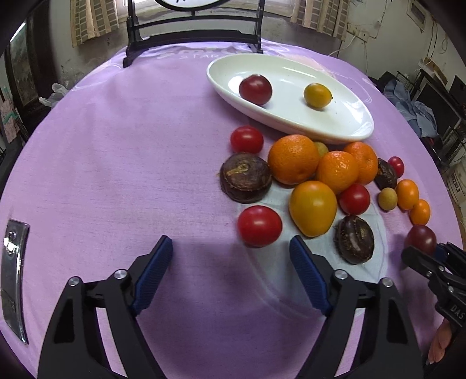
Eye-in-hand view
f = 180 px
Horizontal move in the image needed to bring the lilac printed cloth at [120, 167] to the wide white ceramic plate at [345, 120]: right.
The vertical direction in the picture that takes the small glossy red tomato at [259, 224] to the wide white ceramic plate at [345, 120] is up.
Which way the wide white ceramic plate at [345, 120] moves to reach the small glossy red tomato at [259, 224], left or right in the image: left.
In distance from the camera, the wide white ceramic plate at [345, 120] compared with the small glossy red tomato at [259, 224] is farther.
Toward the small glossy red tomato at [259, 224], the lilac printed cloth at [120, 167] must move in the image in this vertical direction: down.
